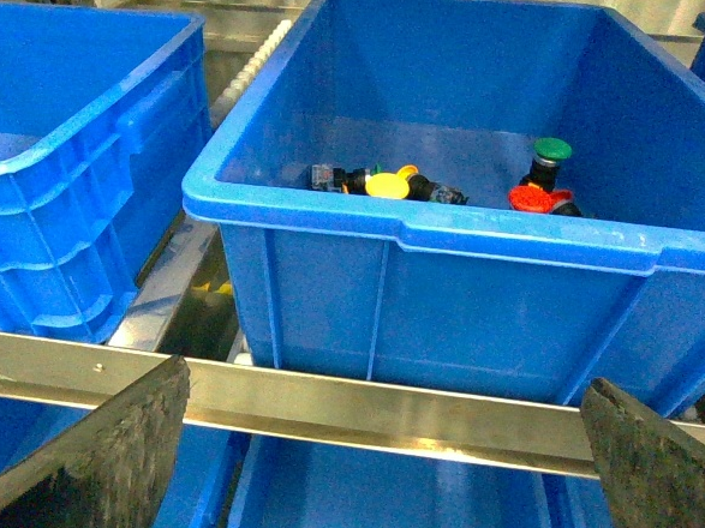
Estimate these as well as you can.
### Taking the spot at pixel (231,196) as the closer one, how much farther is the spot at pixel (10,227)? (in centimetres) Don't use digits.
four centimetres

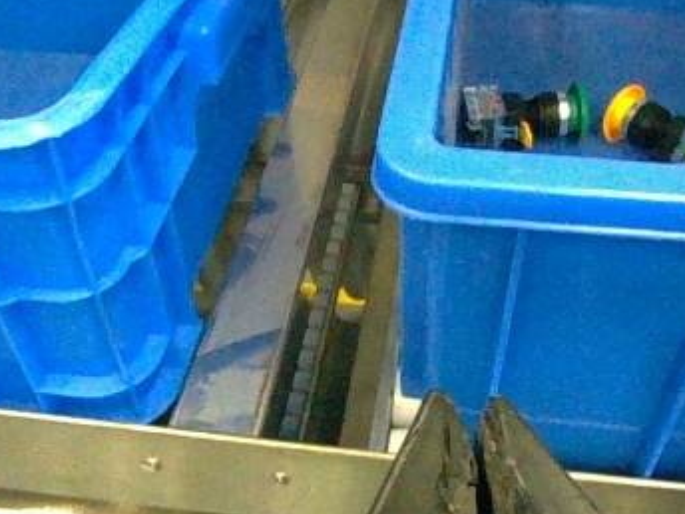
### Taking the spot at pixel (664,317) as the closer one, how much farther is the spot at pixel (196,487)? (in centimetres) Don't use digits.
eight centimetres

